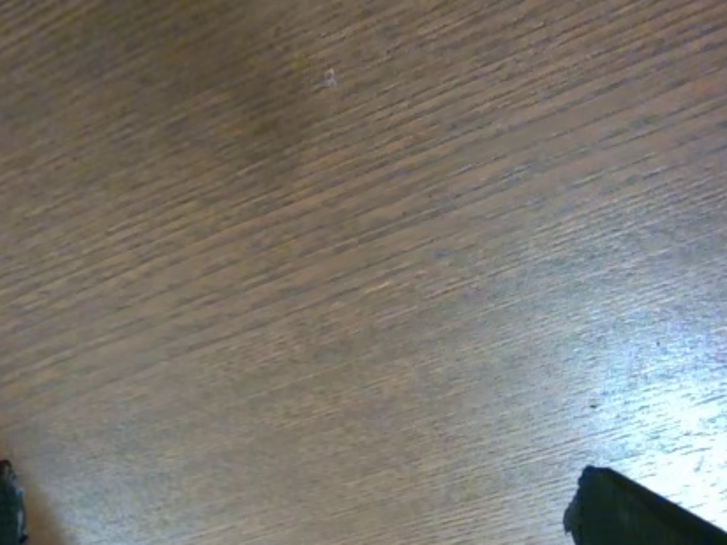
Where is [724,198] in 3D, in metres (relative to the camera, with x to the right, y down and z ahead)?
(0.098, -0.020, 0.168)

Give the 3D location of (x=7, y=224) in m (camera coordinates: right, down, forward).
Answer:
(-0.111, -0.015, 0.167)

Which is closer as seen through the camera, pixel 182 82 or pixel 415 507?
pixel 182 82

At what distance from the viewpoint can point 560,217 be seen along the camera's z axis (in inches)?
6.66

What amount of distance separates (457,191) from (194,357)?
0.096 meters

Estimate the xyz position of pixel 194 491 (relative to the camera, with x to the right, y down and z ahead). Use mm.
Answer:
(-60, 78, 196)

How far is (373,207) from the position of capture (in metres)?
0.167

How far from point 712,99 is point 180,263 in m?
0.153

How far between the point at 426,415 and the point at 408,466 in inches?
0.80

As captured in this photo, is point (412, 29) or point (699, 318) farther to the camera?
point (699, 318)

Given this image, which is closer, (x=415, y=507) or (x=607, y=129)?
(x=607, y=129)

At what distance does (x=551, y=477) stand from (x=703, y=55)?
5.14 inches

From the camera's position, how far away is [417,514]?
19.9 centimetres

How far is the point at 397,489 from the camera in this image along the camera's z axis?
7.70 inches

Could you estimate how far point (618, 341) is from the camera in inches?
7.10

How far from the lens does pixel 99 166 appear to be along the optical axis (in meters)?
0.162

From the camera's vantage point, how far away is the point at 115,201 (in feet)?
0.544

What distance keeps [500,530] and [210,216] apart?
144mm

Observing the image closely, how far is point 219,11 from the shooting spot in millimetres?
151

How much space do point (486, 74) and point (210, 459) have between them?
0.488 ft

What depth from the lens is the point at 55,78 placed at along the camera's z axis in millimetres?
155
